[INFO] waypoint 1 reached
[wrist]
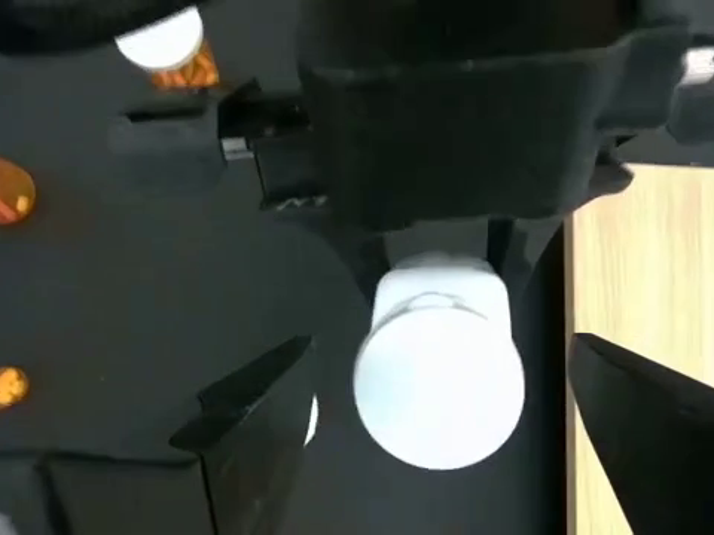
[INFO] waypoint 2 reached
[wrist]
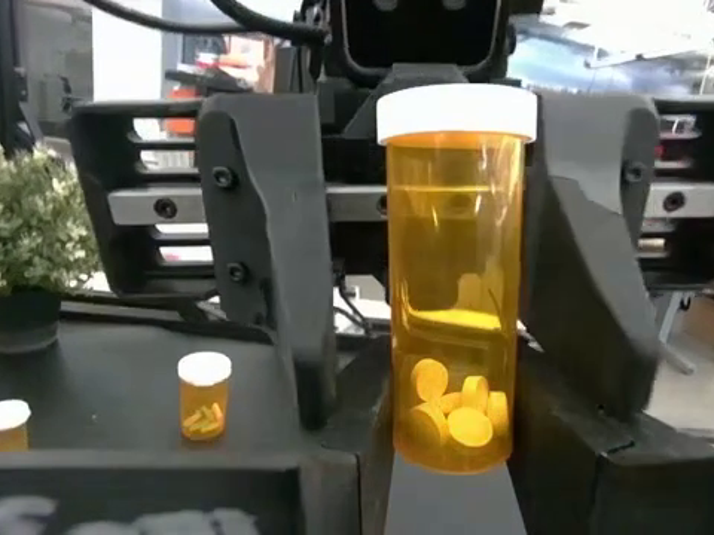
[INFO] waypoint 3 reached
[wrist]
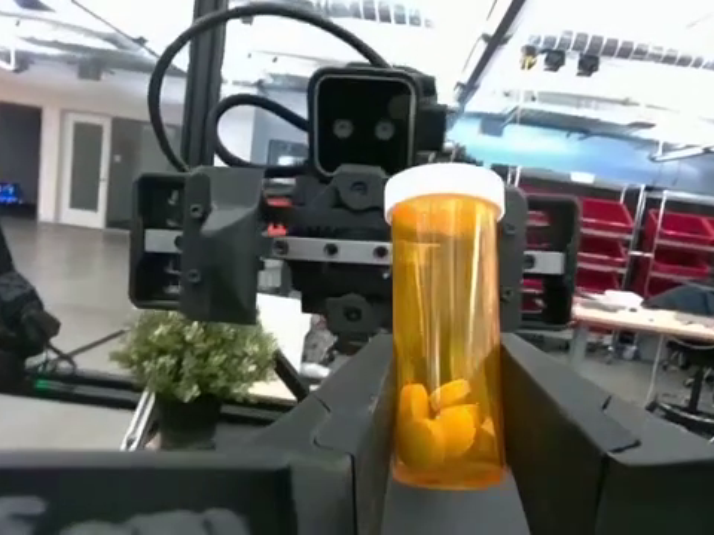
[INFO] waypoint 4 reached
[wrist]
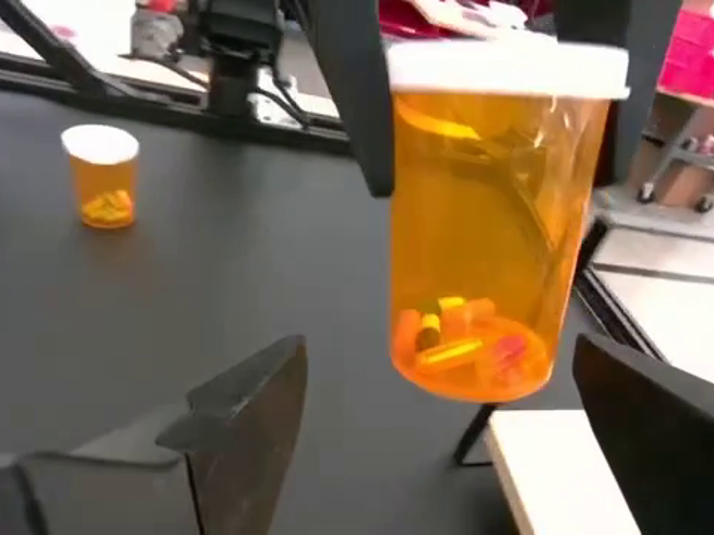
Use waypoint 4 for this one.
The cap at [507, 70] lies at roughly 0.07 metres from the camera.
